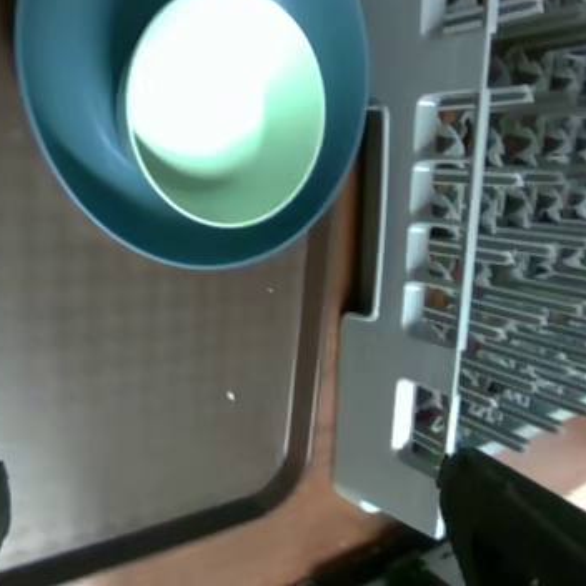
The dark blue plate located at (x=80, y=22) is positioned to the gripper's left.
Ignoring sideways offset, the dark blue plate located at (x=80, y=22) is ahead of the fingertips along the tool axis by 9.1in.
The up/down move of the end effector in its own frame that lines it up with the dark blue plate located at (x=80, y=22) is 2.9in up.
